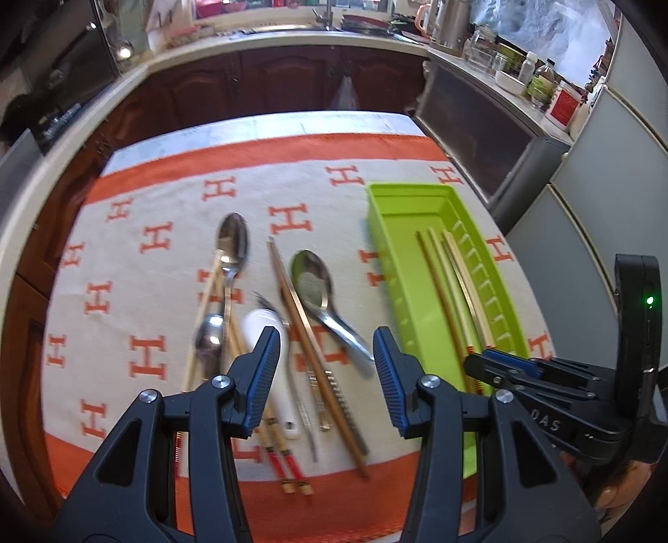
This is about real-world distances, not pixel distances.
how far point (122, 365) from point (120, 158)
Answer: approximately 42.9cm
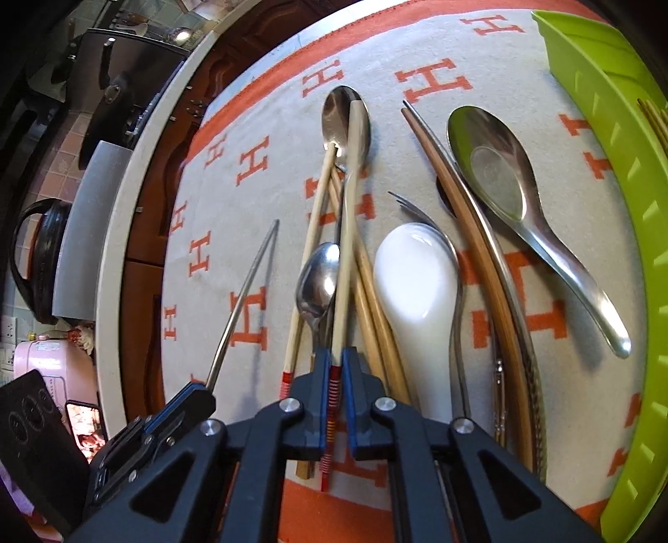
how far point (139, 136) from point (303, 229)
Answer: approximately 55.6cm
